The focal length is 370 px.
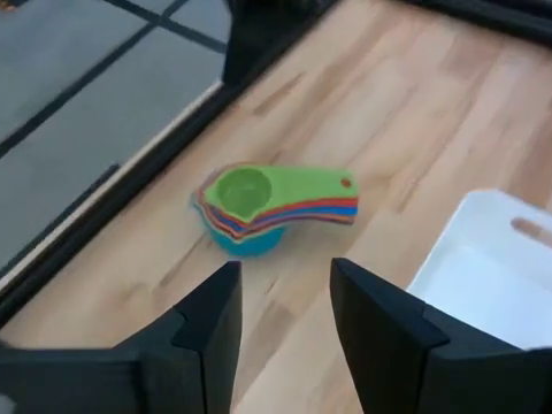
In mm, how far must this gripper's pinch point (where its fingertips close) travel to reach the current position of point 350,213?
254

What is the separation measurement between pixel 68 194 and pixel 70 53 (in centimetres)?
100.6

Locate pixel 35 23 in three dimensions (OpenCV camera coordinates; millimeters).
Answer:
(-1480, -1128, 2175)

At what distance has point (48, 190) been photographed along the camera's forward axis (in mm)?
1489

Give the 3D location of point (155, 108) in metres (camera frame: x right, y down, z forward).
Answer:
(-0.570, -0.465, 1.725)

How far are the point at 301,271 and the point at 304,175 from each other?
0.103m

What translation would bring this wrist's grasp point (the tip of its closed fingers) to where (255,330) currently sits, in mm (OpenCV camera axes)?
(-23, 100, 251)

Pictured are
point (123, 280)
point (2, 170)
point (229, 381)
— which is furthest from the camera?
point (2, 170)

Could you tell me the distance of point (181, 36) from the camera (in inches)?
80.26

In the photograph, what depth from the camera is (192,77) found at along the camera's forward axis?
1.836 meters

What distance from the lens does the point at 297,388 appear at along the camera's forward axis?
33.2 cm

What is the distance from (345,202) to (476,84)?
31.3cm

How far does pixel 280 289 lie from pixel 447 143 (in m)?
0.277

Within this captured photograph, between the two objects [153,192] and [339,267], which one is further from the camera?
[153,192]

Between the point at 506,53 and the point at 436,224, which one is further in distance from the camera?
the point at 506,53

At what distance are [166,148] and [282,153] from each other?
15.0 cm

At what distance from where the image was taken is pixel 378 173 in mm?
453

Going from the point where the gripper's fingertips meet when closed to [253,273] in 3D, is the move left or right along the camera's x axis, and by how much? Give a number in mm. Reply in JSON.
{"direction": "left", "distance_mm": 27}

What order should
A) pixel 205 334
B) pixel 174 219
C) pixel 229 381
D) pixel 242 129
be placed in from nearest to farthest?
pixel 205 334 → pixel 229 381 → pixel 174 219 → pixel 242 129

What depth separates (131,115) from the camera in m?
1.707

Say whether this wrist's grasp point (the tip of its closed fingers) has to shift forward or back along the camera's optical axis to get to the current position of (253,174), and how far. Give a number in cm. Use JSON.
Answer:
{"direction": "forward", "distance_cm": 24.7}

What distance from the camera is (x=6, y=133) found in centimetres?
168.0

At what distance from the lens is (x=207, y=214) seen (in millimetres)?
358

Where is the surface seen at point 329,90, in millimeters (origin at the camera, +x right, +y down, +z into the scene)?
(75, -166, 536)

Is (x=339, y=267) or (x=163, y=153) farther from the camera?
(x=163, y=153)

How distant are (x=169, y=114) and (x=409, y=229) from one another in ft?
4.955

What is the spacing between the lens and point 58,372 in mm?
34
